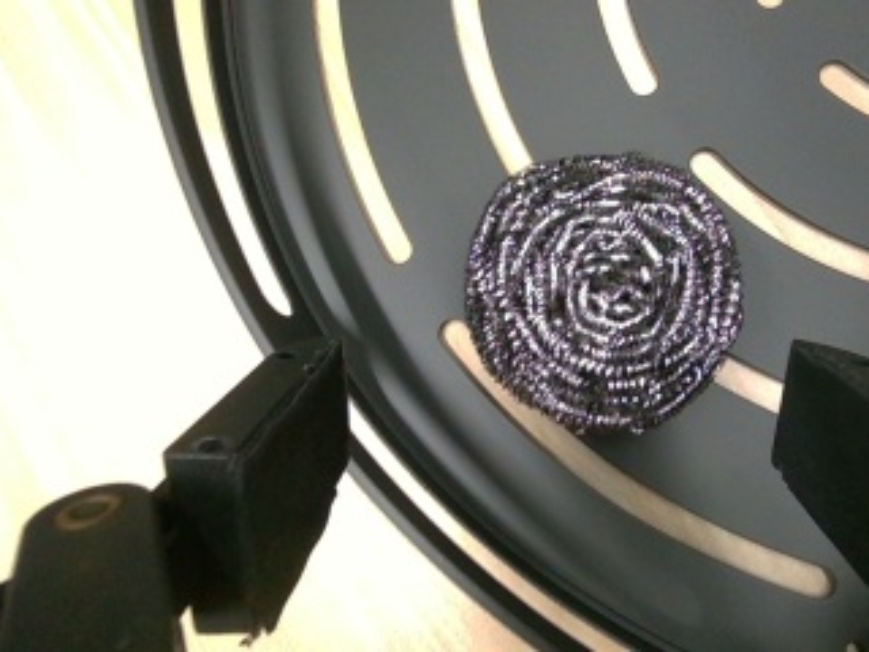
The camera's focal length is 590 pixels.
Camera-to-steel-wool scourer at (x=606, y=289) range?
about 12.0 centimetres
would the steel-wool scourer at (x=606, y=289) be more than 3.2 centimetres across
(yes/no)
yes
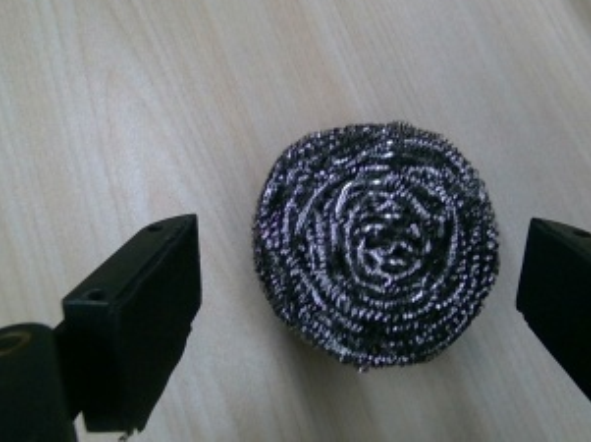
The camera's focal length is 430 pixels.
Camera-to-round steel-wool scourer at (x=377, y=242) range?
about 9.5 centimetres
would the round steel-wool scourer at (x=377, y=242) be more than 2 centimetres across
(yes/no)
yes
